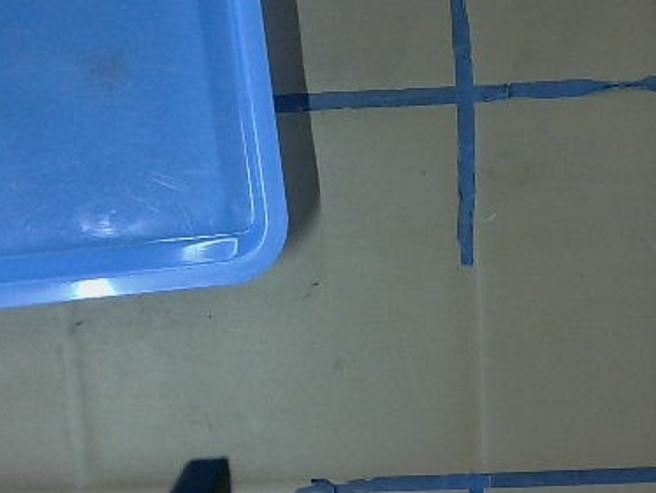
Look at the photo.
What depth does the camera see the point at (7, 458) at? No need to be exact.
55 centimeters
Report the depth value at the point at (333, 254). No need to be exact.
50 centimeters
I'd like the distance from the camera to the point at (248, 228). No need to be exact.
50 centimeters
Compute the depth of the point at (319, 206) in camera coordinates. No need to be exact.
49 centimeters
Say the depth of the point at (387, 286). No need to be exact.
50 centimeters
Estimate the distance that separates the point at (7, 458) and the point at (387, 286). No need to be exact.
27 centimeters
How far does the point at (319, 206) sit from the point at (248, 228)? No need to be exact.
4 centimeters
